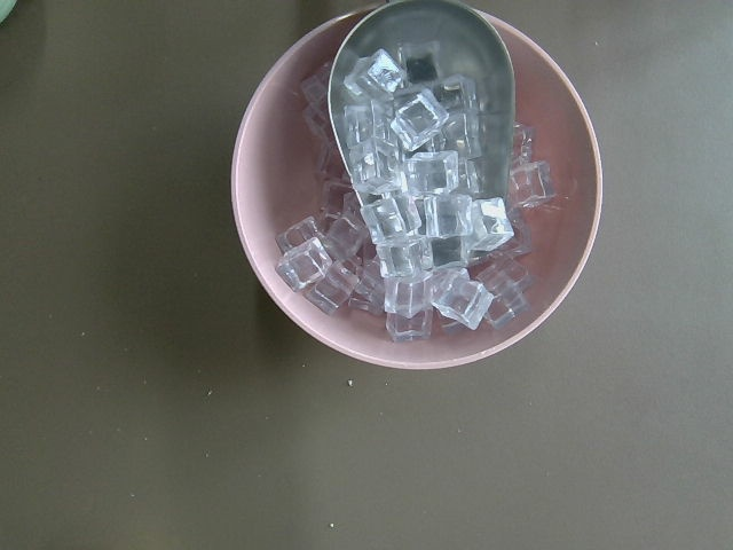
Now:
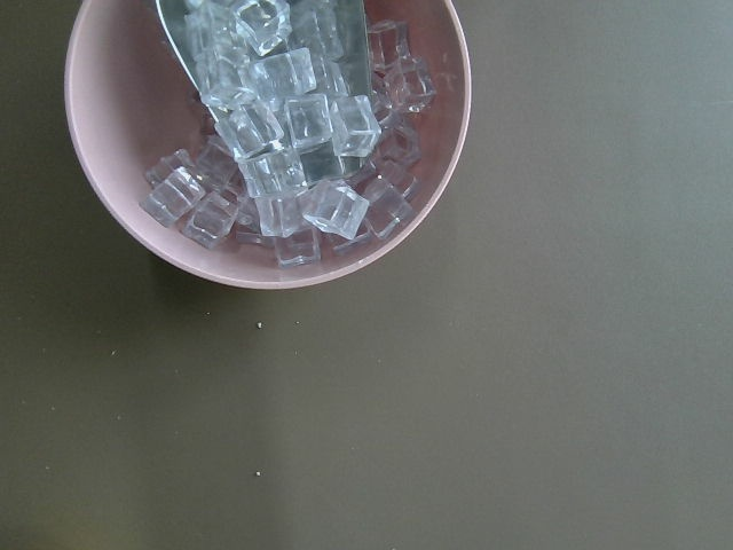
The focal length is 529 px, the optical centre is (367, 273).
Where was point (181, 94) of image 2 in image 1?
[310, 164]
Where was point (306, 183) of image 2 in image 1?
[433, 269]
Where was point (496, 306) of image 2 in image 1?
[575, 391]
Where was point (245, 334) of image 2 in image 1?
[335, 389]
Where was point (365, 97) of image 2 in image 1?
[501, 200]
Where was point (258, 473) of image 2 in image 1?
[331, 525]
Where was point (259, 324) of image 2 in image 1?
[350, 382]
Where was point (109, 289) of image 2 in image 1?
[214, 331]
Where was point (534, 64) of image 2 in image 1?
[634, 168]
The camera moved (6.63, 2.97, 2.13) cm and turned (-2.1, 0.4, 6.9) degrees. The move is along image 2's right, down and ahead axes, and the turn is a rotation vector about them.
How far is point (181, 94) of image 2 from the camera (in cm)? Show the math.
Match in image 1: (310, 164)
Lens distortion: small
Corrected for the turn = (310, 164) rotated by (2.1, -0.4, -6.9) degrees = (292, 152)
Disparity in x = 292 - 181 = 111 px
Pixels from centre = 292 - 367 = -75 px
Depth = (focal length × move right - pixels from centre × move ahead) / disparity = (529 × 6.63 - (-75) × 2.13) / 111 = (3507.27 - (-159.75)) / 111 = 3667.02 / 111 = 33.0 cm
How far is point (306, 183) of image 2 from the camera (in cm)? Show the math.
Match in image 1: (433, 269)
Lens distortion: small
Corrected for the turn = (433, 269) rotated by (2.1, -0.4, -6.9) degrees = (427, 242)
Disparity in x = 427 - 306 = 121 px
Pixels from centre = 427 - 367 = 60 px
Depth = (focal length × move right - pixels from centre × move ahead) / disparity = (529 × 6.63 - 60 × 2.13) / 121 = (3507.27 - 127.8) / 121 = 3379.47 / 121 = 27.9 cm
